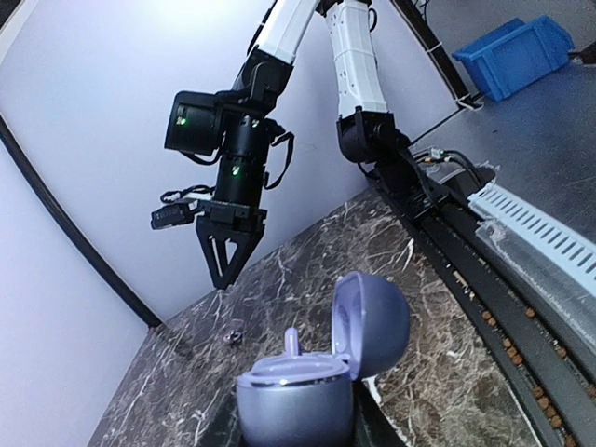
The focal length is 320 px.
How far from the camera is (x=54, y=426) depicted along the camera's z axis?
43.4cm

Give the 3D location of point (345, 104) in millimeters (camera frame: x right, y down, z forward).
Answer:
(81, -174, 440)

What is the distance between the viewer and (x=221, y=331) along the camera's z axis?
0.529m

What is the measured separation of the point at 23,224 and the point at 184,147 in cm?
66.5

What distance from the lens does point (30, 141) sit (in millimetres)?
697

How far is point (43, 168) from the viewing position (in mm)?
728

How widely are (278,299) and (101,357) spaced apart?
0.527 meters

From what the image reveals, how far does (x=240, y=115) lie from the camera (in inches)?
13.92

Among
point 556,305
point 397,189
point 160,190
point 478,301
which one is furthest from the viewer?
point 160,190

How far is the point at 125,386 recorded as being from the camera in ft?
1.921

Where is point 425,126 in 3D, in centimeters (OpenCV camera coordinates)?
(30.3, -22.1, 65.2)

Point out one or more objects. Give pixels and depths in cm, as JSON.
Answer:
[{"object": "open lavender pebble-shaped case", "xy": [293, 401], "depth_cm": 5.6}]

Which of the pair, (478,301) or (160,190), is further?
(160,190)

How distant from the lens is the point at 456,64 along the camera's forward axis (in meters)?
0.590

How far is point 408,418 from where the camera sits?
0.642 ft

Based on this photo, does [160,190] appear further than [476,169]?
Yes

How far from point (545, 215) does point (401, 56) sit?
1.644ft

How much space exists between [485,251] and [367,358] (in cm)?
27.7
